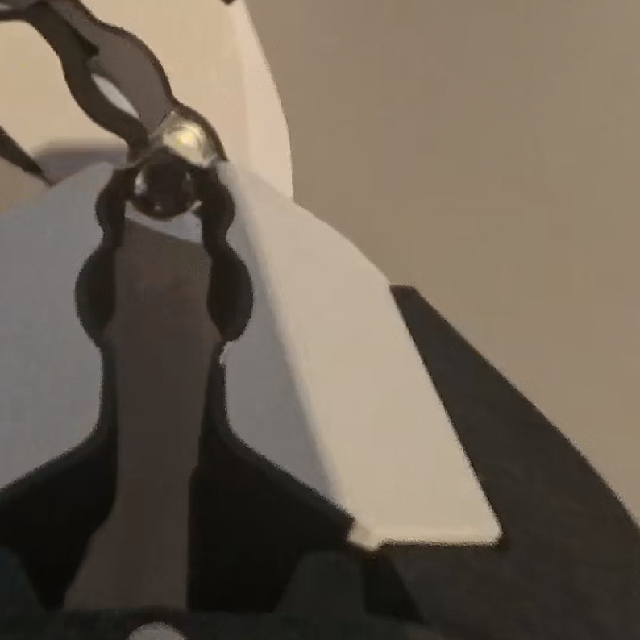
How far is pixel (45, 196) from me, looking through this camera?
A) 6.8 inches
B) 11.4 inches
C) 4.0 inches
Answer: C) 4.0 inches
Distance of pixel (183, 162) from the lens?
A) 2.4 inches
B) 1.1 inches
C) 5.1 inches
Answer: C) 5.1 inches
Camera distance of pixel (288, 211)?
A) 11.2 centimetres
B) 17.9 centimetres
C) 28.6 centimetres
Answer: A) 11.2 centimetres
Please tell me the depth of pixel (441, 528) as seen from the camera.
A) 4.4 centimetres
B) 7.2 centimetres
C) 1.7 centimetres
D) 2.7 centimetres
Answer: B) 7.2 centimetres
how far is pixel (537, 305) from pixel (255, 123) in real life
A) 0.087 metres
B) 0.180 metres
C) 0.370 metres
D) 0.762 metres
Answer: B) 0.180 metres
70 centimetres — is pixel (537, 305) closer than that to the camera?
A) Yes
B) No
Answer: A) Yes
